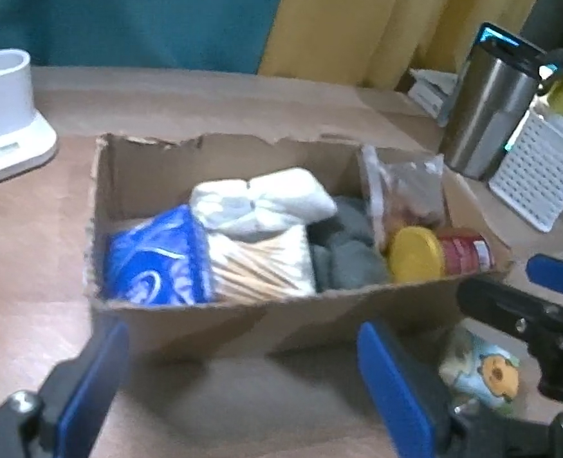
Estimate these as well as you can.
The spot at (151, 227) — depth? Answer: Roughly 212 millimetres.
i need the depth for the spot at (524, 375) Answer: Approximately 251 millimetres.
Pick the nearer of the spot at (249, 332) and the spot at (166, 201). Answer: Should be the spot at (249, 332).
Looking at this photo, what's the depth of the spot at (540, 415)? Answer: The camera is 225 millimetres from the spot at (540, 415).
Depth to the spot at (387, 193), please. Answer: 266 millimetres from the camera.
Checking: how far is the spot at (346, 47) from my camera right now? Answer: Depth: 498 millimetres.
